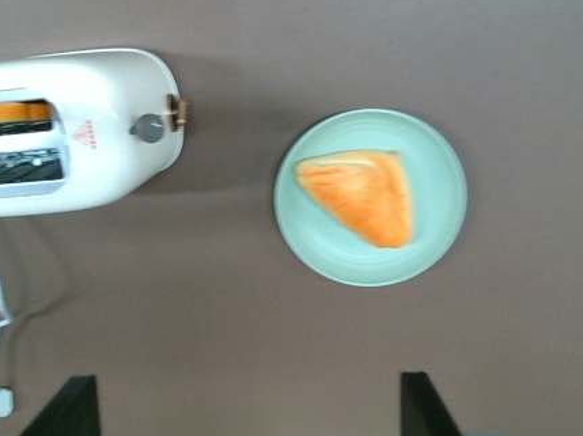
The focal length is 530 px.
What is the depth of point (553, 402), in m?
0.636
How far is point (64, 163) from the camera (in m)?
0.437
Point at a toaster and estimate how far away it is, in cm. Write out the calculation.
Pixel: (110, 133)
Edge pixels: (22, 60), (44, 211)
Span in pixels = √((44 − 22)² + (211 − 60)²) = 153 px
Real span ≈ 12.7 cm
Depth = focal length × real span / span in pixels = 530 × 12.7 / 153 = 44.0 cm
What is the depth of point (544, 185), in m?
0.564
